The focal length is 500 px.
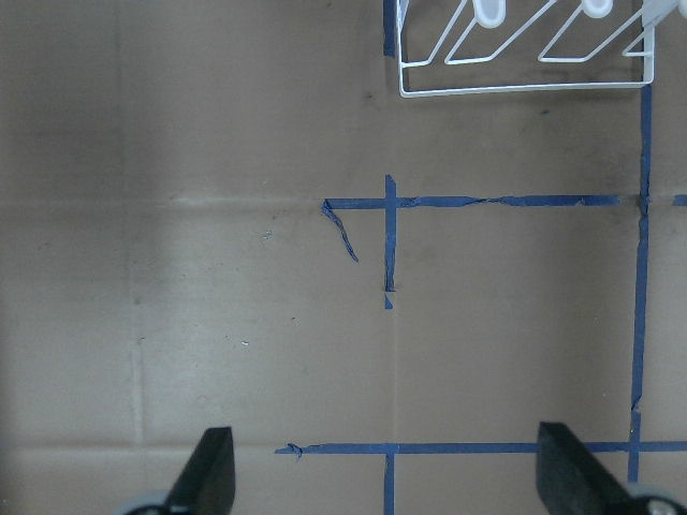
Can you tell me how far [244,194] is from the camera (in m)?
0.472

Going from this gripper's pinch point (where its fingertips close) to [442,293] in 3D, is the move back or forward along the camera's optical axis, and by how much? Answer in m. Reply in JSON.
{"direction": "forward", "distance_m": 0.316}

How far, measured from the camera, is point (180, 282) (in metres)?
0.479

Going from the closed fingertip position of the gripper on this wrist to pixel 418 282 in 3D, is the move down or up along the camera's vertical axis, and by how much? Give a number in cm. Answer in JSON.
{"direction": "up", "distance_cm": 3.4}

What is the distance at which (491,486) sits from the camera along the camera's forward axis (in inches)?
19.30

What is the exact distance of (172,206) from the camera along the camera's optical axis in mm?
473

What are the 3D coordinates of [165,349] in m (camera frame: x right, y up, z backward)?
(-0.175, -0.089, -0.484)

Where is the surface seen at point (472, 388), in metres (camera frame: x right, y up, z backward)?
(0.123, -0.127, -0.483)

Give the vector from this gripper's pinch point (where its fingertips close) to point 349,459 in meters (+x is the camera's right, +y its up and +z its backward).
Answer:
(-0.008, -0.141, -0.330)

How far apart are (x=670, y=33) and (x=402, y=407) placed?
428mm

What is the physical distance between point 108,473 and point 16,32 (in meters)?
0.433

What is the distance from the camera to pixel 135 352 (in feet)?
1.591

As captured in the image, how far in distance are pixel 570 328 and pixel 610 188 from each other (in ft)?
0.451

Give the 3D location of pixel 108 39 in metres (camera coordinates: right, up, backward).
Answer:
(-0.220, 0.203, -0.462)

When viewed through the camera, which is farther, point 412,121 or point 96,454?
point 96,454

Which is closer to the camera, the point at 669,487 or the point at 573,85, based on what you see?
the point at 573,85

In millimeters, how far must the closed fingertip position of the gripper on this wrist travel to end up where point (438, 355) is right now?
332

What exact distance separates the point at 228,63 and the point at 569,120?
12.62 inches

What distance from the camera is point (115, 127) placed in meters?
0.468

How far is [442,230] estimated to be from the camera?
47.2 cm

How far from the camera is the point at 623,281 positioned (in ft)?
1.553

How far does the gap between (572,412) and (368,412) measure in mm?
198

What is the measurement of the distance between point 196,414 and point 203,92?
12.16 inches

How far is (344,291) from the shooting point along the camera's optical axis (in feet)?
1.567
